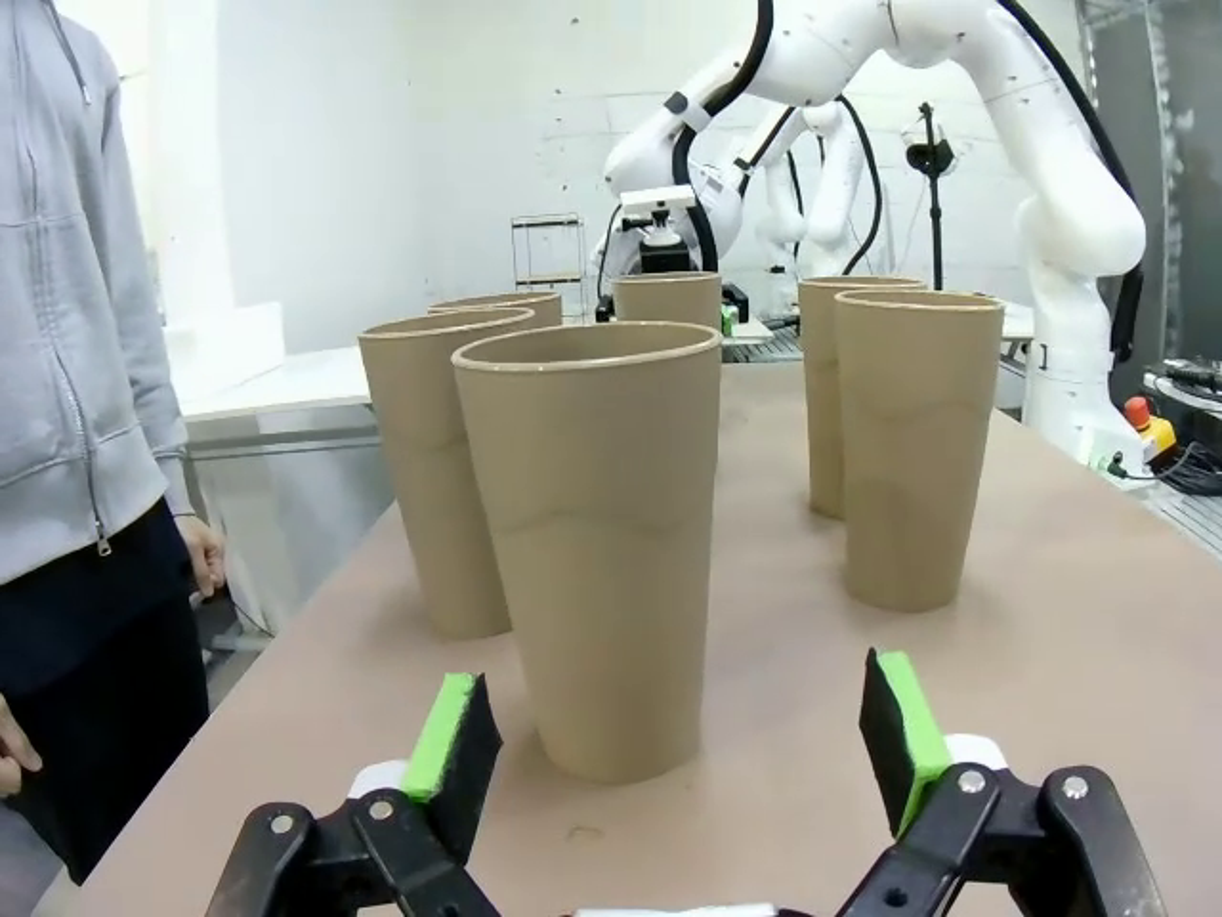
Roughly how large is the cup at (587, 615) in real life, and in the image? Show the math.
Real span ≈ 17.1 cm
Endpoints: (587, 327), (587, 778)
Apparent span = 778 − 327 = 451 px
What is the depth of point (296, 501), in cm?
192.8
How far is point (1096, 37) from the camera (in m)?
2.824
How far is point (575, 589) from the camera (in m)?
0.210
